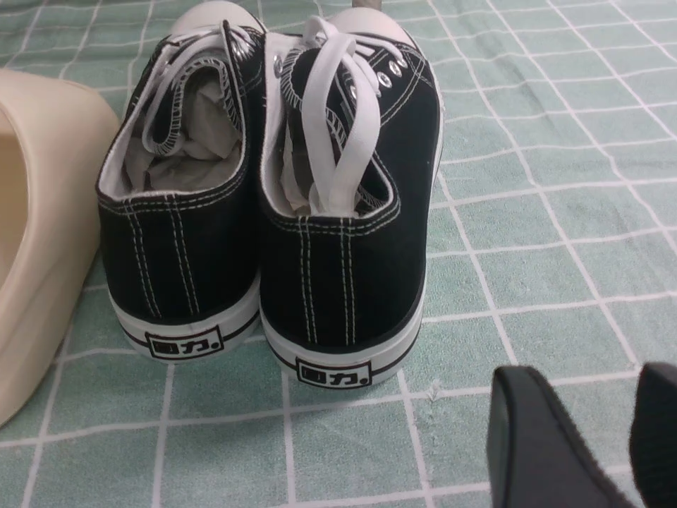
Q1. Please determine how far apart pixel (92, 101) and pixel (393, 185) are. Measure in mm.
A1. 230

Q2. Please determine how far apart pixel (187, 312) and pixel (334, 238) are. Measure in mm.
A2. 72

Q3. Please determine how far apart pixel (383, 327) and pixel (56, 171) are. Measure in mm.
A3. 176

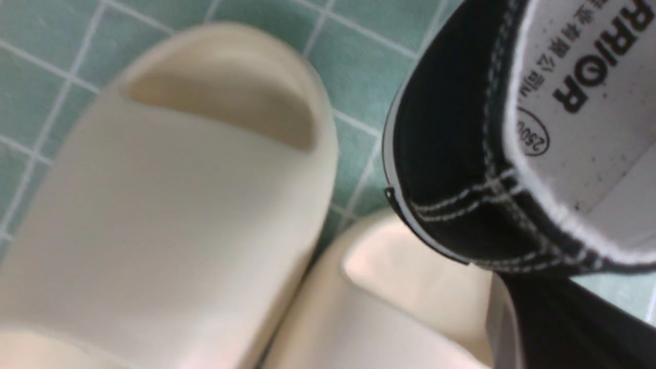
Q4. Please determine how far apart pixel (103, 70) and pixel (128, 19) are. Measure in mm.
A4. 27

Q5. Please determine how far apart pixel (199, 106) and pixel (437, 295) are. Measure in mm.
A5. 132

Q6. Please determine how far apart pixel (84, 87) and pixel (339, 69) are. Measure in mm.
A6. 119

